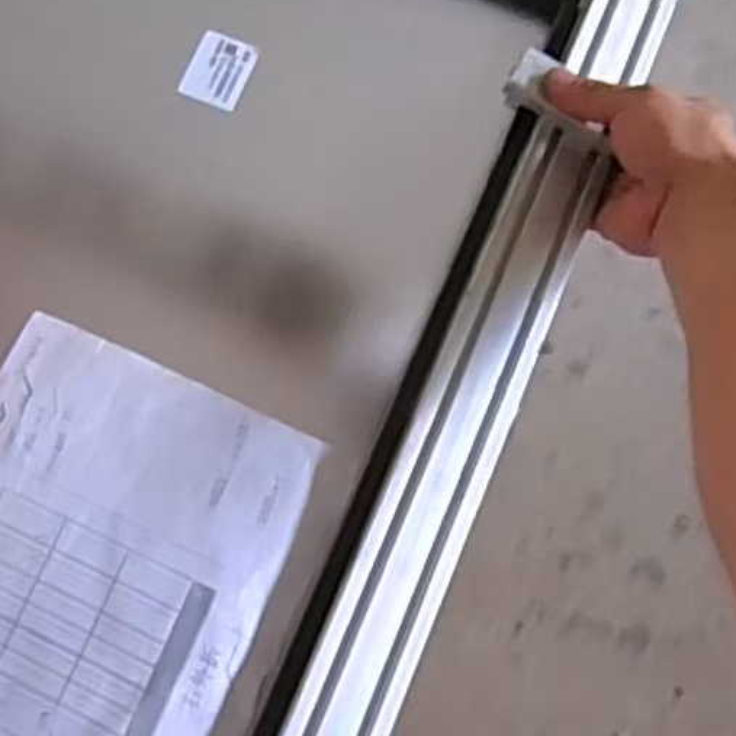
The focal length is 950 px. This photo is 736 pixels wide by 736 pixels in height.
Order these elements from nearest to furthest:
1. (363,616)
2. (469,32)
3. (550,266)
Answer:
(363,616), (550,266), (469,32)

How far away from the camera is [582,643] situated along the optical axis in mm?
1439

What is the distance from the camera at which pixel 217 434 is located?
54.4cm

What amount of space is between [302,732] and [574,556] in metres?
1.017

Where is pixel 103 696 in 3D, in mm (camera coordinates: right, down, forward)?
(-141, 172, 510)

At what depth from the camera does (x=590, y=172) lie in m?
0.592

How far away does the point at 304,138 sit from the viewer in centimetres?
59.9

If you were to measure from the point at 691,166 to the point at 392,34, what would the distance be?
0.721 ft

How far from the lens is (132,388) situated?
0.541 meters

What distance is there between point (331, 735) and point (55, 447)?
8.22 inches

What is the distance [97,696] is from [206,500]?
115 millimetres

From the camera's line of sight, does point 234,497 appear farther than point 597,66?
No

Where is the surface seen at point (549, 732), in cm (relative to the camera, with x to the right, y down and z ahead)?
(23.6, 48.9, 142.1)

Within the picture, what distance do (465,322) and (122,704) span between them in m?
0.277

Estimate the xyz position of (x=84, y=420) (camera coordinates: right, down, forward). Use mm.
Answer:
(-162, 30, 535)

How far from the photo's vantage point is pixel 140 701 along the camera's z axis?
0.509m

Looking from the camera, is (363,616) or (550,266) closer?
(363,616)

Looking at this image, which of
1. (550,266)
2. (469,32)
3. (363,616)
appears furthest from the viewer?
(469,32)

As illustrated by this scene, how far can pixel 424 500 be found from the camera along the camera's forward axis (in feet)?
1.756

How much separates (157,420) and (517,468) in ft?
3.320

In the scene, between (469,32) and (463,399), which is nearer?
(463,399)

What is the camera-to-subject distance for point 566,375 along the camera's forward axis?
1.497 metres

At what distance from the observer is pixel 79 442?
53.2cm
